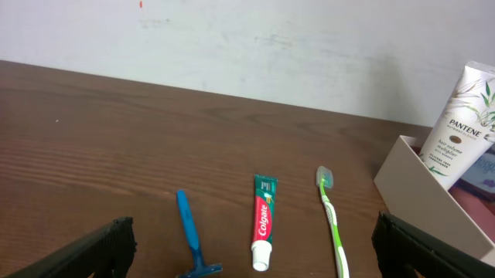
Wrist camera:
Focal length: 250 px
Q1. To centre the toothbrush handle at (341, 255) in view, should the wrist camera pan left or right?
A1. right

Q2. If the image is rotated 180 degrees, which side of the toothbrush handle at (341, 255) does the red-and-teal toothpaste tube at (265, 182) end up on: right or left?
A2. right

